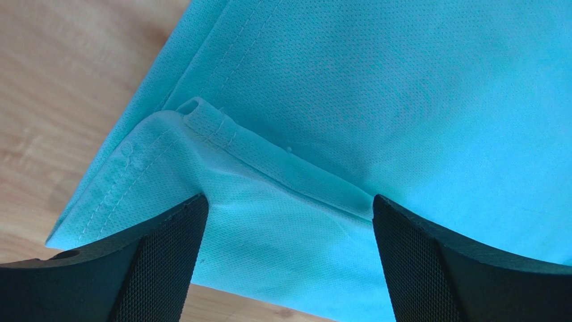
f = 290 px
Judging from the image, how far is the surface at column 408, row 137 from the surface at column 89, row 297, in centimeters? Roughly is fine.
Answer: 14 centimeters
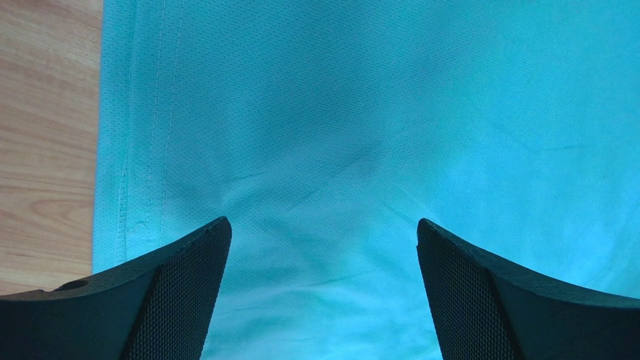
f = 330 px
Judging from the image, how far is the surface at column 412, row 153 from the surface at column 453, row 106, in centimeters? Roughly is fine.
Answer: 3 centimeters
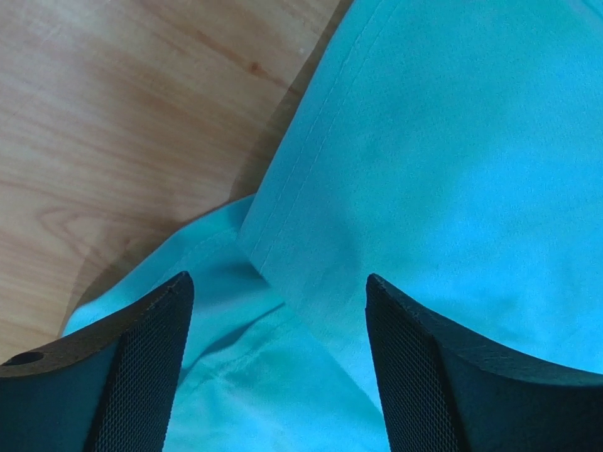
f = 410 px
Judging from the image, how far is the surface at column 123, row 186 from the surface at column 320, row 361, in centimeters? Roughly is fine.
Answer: 13 centimeters
